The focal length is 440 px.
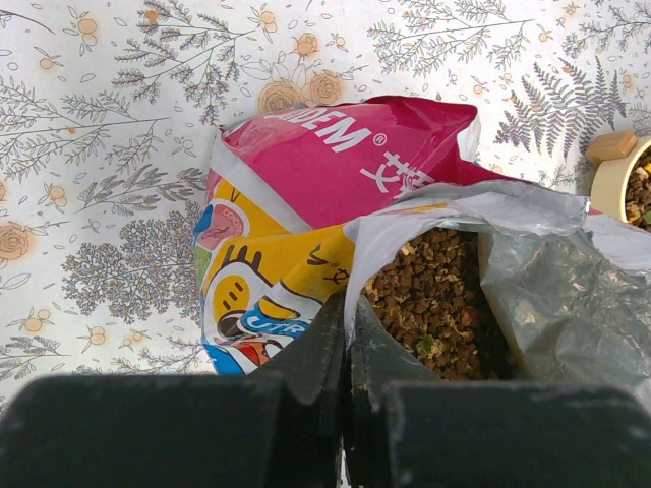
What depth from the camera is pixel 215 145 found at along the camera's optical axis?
36.8cm

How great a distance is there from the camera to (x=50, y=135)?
13.83 inches

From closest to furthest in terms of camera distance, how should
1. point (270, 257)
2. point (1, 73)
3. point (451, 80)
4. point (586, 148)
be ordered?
point (270, 257), point (1, 73), point (451, 80), point (586, 148)

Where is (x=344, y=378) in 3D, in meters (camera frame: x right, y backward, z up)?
(0.004, -0.087, -0.027)

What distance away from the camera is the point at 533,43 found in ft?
1.356

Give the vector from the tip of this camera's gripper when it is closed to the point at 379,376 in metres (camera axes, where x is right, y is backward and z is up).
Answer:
(0.002, 0.070, -0.004)

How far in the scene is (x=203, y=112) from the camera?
369 mm

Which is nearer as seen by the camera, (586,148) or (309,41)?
(309,41)

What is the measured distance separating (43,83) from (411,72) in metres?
0.300

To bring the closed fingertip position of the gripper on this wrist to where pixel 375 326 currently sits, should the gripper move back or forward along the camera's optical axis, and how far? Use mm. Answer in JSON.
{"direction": "back", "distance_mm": 38}

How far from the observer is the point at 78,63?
35.1 centimetres

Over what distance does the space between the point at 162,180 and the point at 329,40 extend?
0.610 feet

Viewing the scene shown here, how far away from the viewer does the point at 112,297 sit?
1.203 ft

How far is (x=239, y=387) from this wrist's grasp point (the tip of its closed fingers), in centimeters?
11.6

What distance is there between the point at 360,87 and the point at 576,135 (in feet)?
0.751

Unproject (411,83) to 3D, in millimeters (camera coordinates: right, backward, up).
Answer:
(79, -396, 146)

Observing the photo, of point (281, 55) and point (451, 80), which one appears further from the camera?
point (451, 80)

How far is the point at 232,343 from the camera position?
19.4 cm

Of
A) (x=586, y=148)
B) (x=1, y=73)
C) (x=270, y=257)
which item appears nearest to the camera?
(x=270, y=257)

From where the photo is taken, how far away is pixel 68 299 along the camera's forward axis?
0.361 metres

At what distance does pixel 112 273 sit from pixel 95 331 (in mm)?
50

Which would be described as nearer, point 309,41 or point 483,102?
point 309,41

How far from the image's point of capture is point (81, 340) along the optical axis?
365 millimetres

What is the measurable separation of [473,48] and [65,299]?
1.371 feet

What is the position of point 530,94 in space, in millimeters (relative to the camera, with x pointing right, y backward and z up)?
(202, -416, 147)

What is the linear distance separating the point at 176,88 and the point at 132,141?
0.055 metres

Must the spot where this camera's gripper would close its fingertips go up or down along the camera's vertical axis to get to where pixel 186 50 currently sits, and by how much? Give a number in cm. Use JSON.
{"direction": "up", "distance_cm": 17.8}
